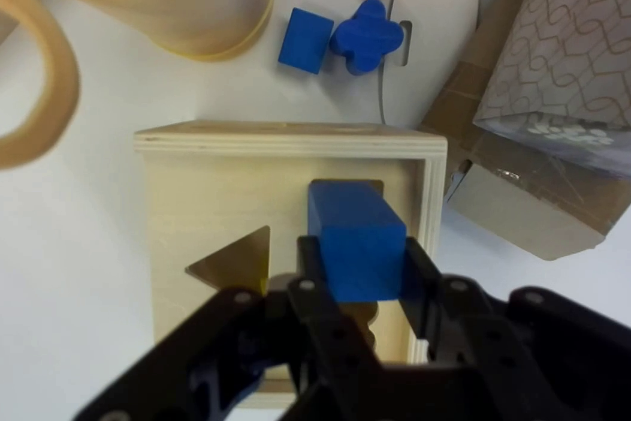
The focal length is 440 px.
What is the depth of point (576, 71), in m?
0.197
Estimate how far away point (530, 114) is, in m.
0.223
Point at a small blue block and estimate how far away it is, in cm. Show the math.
Location: (306, 41)
Edge pixels: (285, 34), (327, 48)
Apparent size = √((327 − 285)² + (48 − 34)²) = 44 px
Physical size ≈ 3.0 cm
Depth = focal length × physical size / apparent size = 440 × 3.0 / 44 = 30.0 cm
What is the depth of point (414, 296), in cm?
14.4
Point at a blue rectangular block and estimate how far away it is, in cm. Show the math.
Location: (351, 207)
Edge pixels: (319, 241), (405, 241)
Apparent size = 405 − 319 = 86 px
Physical size ≈ 3.0 cm
Depth = focal length × physical size / apparent size = 440 × 3.0 / 86 = 15.3 cm
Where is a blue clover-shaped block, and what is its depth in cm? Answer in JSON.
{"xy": [368, 36], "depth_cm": 27.8}
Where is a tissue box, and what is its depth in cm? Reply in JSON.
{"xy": [578, 66], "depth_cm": 19.7}
